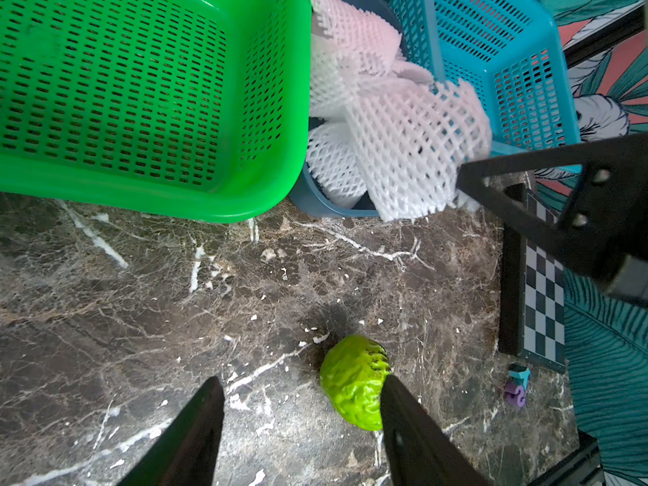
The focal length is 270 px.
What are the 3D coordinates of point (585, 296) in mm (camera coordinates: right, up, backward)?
(529, -101, -610)

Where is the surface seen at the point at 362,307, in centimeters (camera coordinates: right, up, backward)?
(4.4, -7.1, -33.3)

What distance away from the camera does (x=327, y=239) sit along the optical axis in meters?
0.32

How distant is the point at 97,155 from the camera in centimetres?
20.2

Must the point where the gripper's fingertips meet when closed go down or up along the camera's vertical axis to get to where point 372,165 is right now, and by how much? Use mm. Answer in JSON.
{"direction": "up", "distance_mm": 104}

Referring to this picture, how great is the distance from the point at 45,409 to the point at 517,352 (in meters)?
0.56

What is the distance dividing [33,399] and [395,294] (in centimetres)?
34.9

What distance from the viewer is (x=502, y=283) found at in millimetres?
497

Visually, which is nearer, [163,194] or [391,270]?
[163,194]

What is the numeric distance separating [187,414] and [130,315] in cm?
17.7

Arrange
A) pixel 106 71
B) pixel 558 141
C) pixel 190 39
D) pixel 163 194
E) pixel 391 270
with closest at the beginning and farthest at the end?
pixel 163 194, pixel 106 71, pixel 190 39, pixel 391 270, pixel 558 141

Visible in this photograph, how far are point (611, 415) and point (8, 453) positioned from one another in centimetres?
87.9

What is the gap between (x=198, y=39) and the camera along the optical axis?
0.26 m

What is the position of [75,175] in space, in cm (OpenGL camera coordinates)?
(-12.4, 3.1, -12.3)

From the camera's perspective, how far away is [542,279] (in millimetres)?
513

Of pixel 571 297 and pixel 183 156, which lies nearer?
pixel 183 156

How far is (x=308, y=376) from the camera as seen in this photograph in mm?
285

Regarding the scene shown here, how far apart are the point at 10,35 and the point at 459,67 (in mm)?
601

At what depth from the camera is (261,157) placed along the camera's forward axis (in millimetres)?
221

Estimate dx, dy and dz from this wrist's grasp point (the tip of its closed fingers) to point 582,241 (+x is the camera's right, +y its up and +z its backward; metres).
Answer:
(0.137, 0.049, -0.053)

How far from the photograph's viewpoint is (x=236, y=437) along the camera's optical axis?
240 millimetres

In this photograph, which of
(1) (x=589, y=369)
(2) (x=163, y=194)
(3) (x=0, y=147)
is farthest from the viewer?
(1) (x=589, y=369)

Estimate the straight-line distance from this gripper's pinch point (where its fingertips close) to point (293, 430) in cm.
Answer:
21.4

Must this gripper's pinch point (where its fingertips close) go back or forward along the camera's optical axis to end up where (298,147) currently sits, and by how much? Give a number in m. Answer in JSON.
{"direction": "forward", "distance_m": 0.098}

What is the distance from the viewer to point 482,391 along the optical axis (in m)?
0.43

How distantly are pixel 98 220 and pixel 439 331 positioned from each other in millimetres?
414

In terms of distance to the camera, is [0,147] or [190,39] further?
[190,39]
